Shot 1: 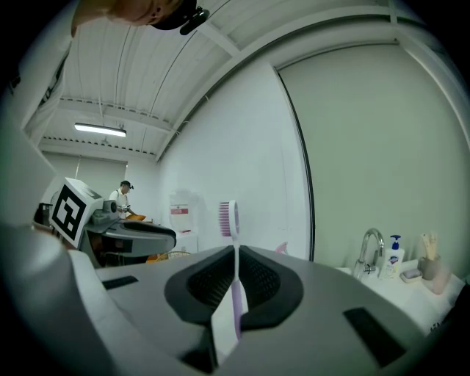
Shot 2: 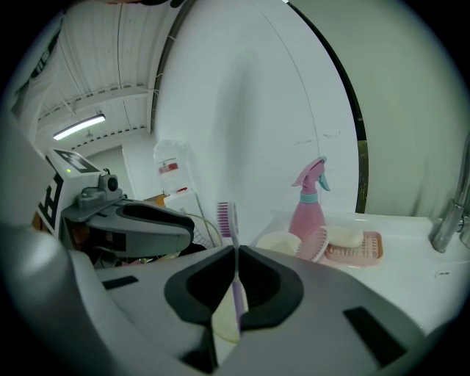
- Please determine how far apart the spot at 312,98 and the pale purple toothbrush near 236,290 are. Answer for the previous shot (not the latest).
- 110.5cm
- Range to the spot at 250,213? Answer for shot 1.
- 72.2cm
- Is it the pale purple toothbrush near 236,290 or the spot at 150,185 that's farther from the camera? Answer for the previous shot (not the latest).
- The spot at 150,185
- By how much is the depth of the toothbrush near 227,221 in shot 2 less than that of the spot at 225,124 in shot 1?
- 91.9cm
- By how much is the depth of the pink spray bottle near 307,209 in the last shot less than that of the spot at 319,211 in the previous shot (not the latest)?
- 39.2cm
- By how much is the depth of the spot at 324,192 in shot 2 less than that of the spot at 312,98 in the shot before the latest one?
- 35.1cm
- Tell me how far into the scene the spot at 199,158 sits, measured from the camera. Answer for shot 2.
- 76.0cm
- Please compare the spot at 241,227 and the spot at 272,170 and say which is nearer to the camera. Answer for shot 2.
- The spot at 272,170
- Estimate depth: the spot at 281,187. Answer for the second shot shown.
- 34.8cm
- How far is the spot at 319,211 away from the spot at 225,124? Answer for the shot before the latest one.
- 109.8cm
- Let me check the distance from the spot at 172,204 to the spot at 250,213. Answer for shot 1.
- 91.0cm
